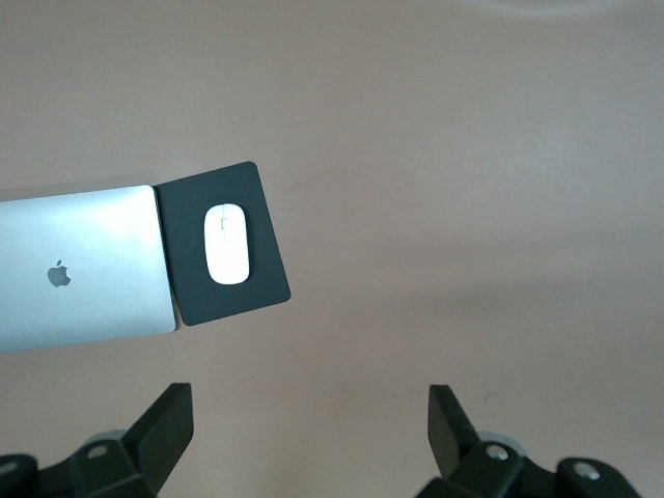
Question: Depth to pixel (297, 200), please. (Unit: mm) Just the number.
Answer: 578

Question: From where this photo was taken, how far away is pixel (107, 383)? (Unit: mm) Just the number.
Answer: 589

Question: distance camera pixel (633, 452)
(Unit: mm) Just the number.
Answer: 635

Question: Pixel (295, 396) — depth? (Unit: mm) Just the number.
Answer: 603

Question: What's the distance from my viewpoint to pixel (395, 67)? (Unit: mm) Just the number.
Answer: 568

